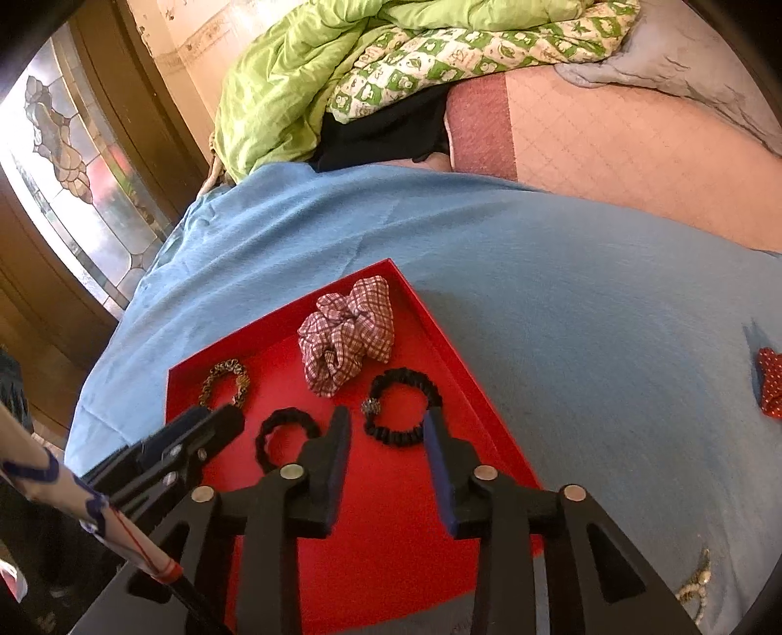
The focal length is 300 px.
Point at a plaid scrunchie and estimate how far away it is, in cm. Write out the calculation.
Pixel: (348, 333)
Endpoints: (300, 347), (394, 328)
Apparent size = sqrt((394 - 300)^2 + (347 - 328)^2) = 96 px
Physical size ≈ 7.2 cm
Depth = focal length * physical size / apparent size = 300 * 7.2 / 96 = 22.5 cm
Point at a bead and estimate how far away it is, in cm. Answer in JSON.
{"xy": [402, 407], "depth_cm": 20.2}
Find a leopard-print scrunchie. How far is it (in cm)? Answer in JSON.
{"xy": [226, 381], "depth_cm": 24.7}
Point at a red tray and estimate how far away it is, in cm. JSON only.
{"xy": [451, 355], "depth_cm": 18.8}
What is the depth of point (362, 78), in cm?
34.4
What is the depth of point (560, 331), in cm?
20.7
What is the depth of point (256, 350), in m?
0.258
